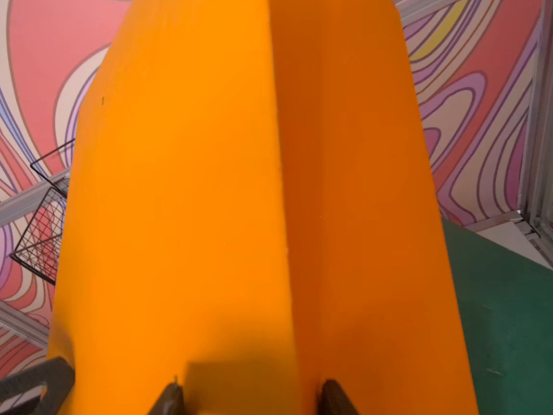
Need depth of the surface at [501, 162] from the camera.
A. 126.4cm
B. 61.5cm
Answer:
B
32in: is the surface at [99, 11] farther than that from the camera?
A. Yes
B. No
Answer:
B
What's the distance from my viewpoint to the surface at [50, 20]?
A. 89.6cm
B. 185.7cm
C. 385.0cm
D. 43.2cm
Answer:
D
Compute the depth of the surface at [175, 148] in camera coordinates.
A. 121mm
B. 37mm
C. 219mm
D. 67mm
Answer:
A
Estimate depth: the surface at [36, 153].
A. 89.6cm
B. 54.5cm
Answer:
B
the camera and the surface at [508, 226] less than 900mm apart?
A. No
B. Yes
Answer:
B
